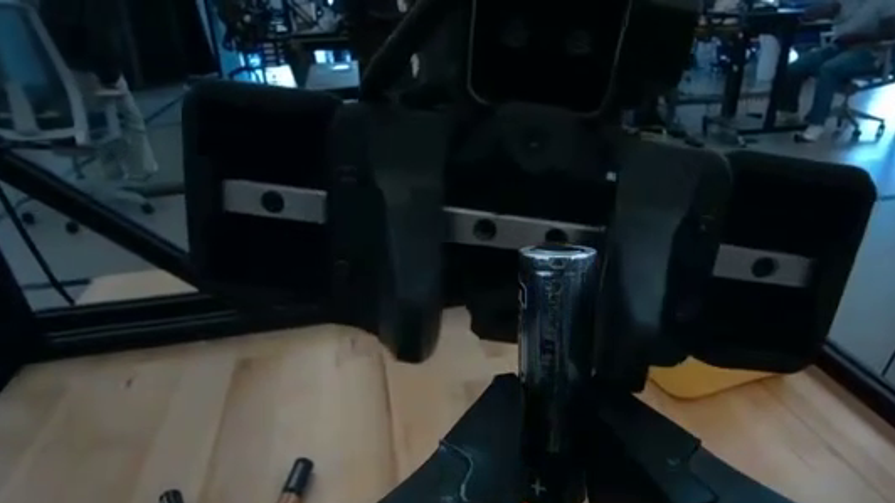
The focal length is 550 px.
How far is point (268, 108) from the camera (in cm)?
14.1
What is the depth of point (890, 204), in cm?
324.3
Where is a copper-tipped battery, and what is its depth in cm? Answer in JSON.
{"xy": [291, 498], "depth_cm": 36.5}
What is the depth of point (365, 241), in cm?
14.1
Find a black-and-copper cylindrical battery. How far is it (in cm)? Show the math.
Location: (561, 275)
Edge pixels: (521, 376), (590, 377)
Apparent span = √((590 − 521)² + (377 − 376)²) = 69 px
True span ≈ 1.2 cm
Distance from the camera = focal length × true span ÷ apparent span = 550 × 1.2 ÷ 69 = 9.6 cm
